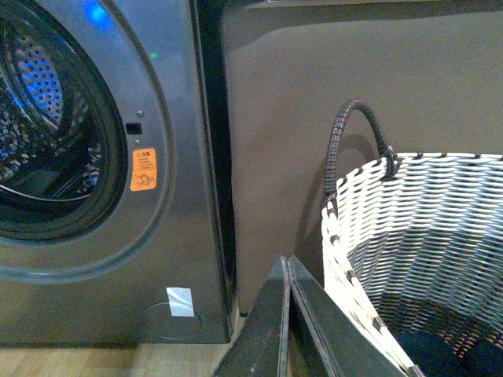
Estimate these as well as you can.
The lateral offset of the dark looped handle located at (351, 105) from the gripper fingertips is 3.5 inches right.
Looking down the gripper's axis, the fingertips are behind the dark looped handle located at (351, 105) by 9.2 inches.
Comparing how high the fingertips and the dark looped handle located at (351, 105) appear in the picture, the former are lower.
